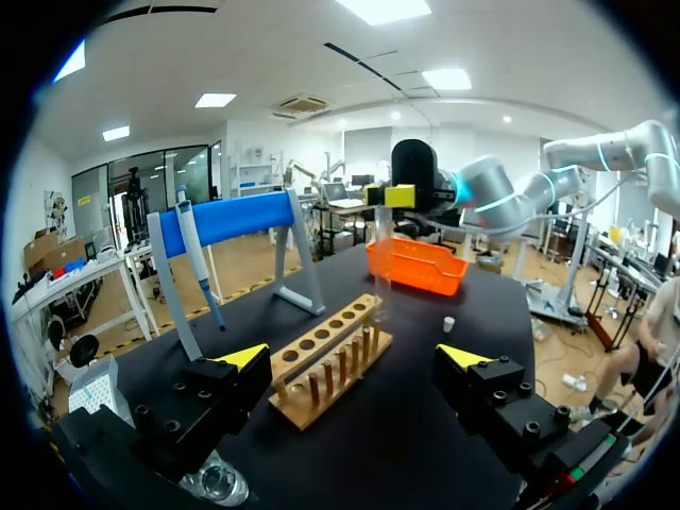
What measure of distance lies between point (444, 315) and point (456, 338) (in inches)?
3.33

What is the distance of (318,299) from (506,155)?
523.1cm

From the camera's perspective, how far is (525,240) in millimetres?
1446

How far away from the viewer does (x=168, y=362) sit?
30.0 cm

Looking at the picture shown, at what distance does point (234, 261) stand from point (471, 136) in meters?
5.229

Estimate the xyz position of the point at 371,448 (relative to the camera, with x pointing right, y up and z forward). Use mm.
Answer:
(25, -228, 212)

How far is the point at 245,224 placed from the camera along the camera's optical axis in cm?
35.9

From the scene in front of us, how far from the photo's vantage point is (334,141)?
580.2cm

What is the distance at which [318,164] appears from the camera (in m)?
5.609

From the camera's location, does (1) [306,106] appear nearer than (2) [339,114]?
Yes

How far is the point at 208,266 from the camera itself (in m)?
2.707

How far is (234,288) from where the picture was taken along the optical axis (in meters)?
2.157

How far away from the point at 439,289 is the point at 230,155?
4852 mm

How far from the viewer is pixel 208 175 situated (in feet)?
15.133

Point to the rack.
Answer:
[329, 357]

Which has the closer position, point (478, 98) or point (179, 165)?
point (478, 98)

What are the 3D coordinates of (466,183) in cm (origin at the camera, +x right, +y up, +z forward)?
(24.5, 17.6, 41.3)

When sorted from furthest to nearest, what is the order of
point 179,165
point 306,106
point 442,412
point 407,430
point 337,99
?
1. point 179,165
2. point 306,106
3. point 337,99
4. point 442,412
5. point 407,430
